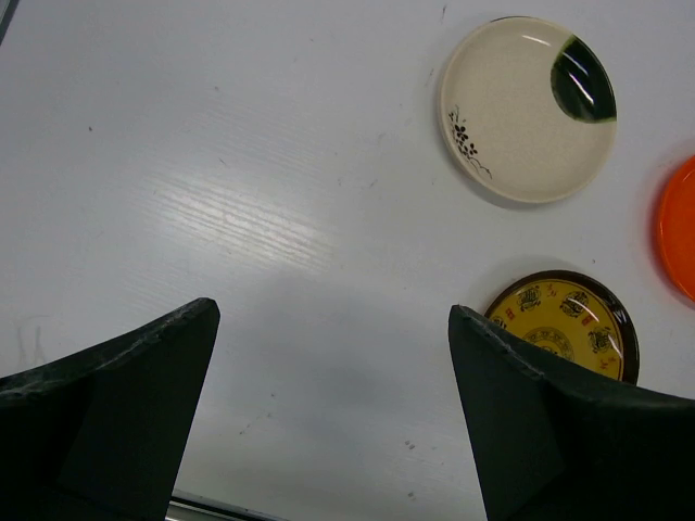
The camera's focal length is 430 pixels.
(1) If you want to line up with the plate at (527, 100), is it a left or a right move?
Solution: From what I can see, right.
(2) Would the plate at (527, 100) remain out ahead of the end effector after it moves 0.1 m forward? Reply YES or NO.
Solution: YES
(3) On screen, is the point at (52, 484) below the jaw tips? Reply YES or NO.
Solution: YES.
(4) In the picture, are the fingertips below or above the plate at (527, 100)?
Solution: In the picture, the fingertips are below the plate at (527, 100).
